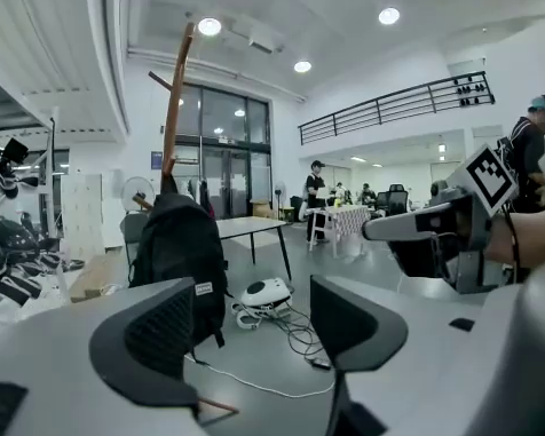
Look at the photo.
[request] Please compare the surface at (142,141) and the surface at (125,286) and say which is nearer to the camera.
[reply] surface at (125,286)
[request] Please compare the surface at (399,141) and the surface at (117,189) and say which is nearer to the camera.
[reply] surface at (117,189)
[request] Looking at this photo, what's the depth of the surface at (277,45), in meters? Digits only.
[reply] 3.56
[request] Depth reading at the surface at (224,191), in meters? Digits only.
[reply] 5.16
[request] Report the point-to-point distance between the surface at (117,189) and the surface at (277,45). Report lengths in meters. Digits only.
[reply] 5.82
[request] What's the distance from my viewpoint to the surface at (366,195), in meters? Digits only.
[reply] 4.98
